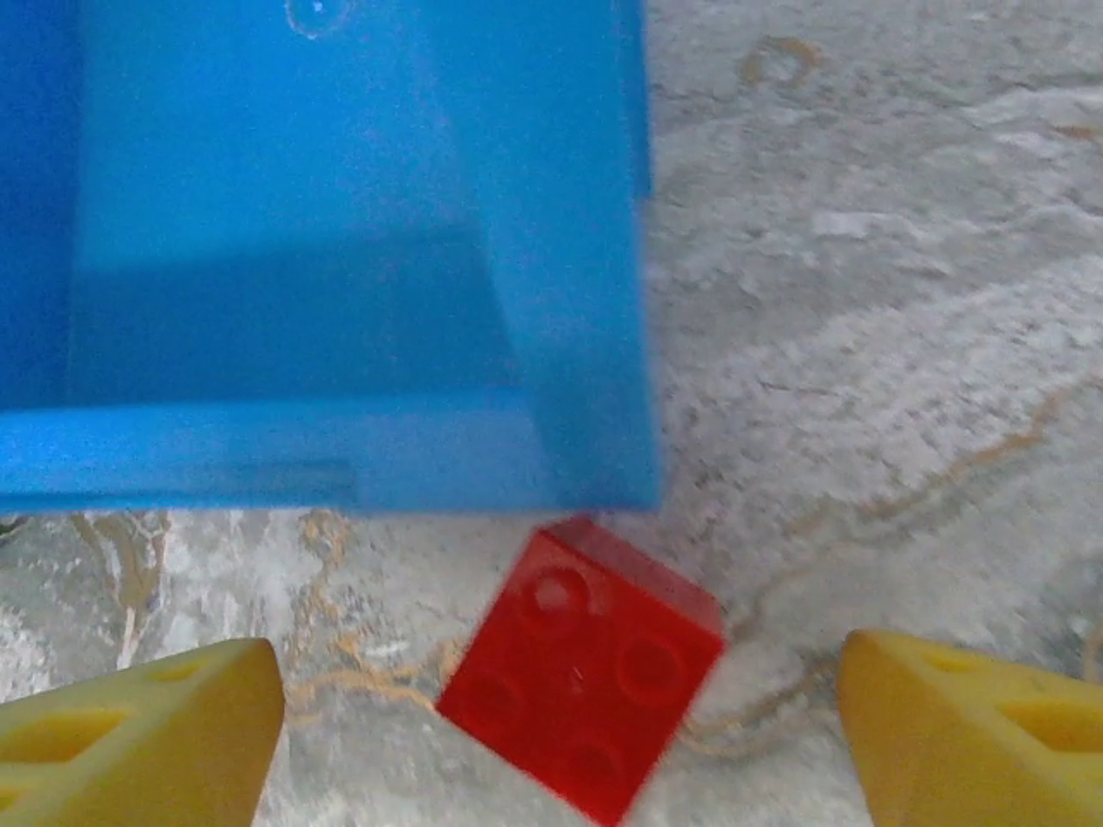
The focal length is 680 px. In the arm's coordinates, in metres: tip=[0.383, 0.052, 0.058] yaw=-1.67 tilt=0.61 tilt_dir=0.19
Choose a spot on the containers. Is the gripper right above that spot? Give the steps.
Containers: at (597, 345)
Spot straight below the gripper: (563, 666)
Offset right in the picture ≈ 0.012 m
Offset up in the picture ≈ 0.035 m
Picture right, in the arm's axes = (cos(yaw), sin(yaw)) = (cos(-1.67), sin(-1.67)) = (-0.099, -0.995)
Picture up, in the arm's axes = (-sin(yaw), cos(yaw)) = (0.995, -0.099)
Move = offset right × picture right + offset up × picture up = 0.012 × (-0.099, -0.995) + 0.035 × (0.995, -0.099) = (0.034, -0.015) m
New position = tip + move = (0.383, 0.052) + (0.034, -0.015) = (0.417, 0.037) m
Length of the move = √(0.034² + (-0.015)²) = 0.037 m
Lined up (within 0.02 m)? 0.037 ≥ 0.02, so no
